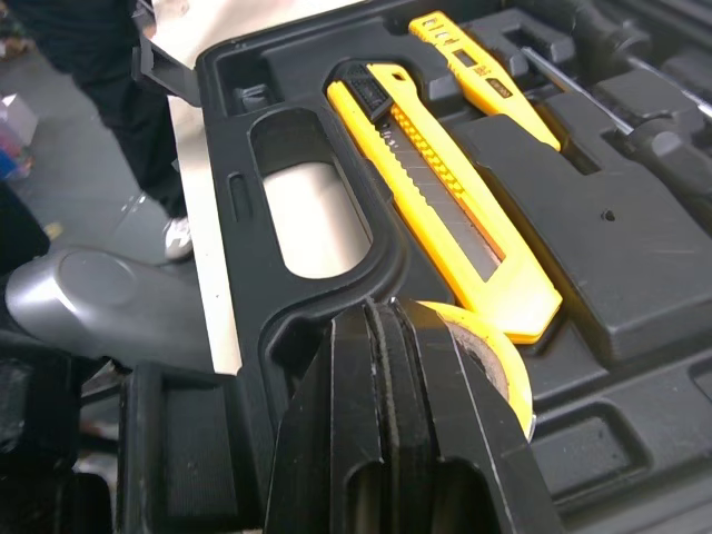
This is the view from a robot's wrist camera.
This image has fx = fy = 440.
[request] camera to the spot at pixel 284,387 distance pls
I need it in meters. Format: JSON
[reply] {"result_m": 0.099}
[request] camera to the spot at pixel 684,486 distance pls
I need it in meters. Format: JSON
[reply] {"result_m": 0.076}
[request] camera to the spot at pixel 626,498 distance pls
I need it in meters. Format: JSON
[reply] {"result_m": 0.079}
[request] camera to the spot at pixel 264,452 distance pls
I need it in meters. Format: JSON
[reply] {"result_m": 0.086}
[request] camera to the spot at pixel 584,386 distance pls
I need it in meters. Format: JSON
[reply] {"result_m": 0.098}
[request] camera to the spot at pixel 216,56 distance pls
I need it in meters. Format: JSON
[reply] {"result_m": 0.202}
